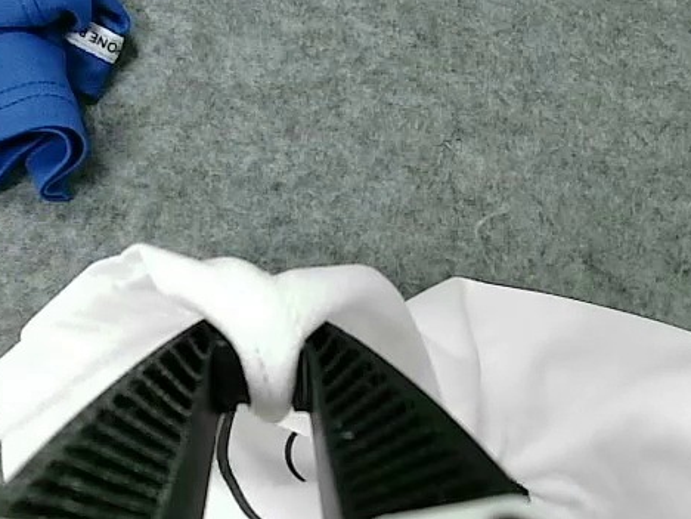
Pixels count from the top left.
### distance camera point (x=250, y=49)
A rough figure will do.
27 centimeters

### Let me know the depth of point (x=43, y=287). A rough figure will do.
24 centimeters

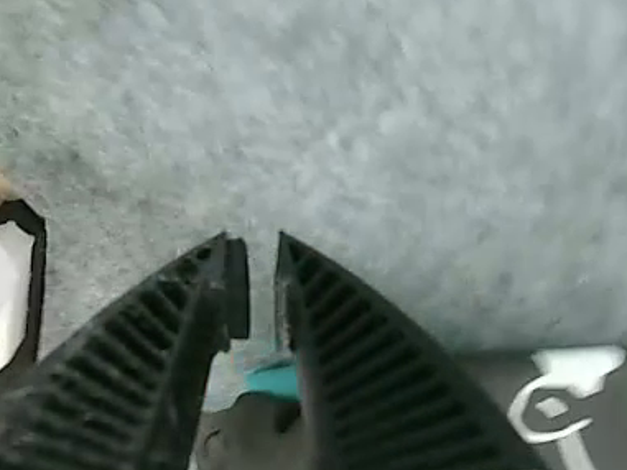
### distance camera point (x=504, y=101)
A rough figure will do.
20 centimeters

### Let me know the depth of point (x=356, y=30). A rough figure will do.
19 centimeters

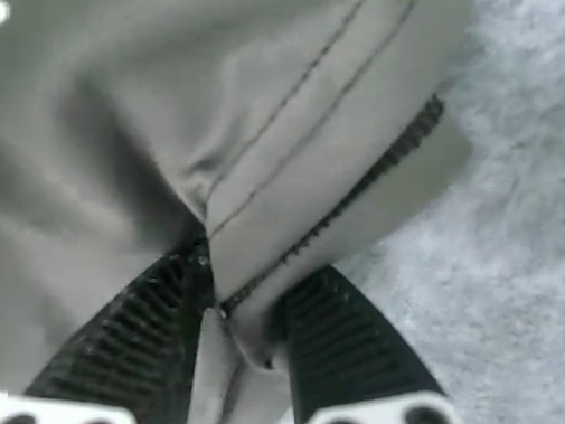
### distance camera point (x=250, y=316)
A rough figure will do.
12 centimeters

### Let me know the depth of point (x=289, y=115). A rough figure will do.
10 centimeters

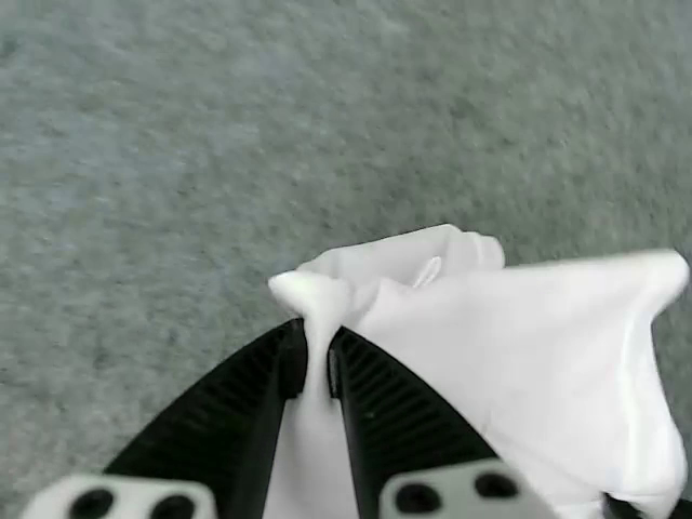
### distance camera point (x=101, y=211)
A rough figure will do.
22 centimeters

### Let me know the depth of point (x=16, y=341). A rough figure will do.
21 centimeters

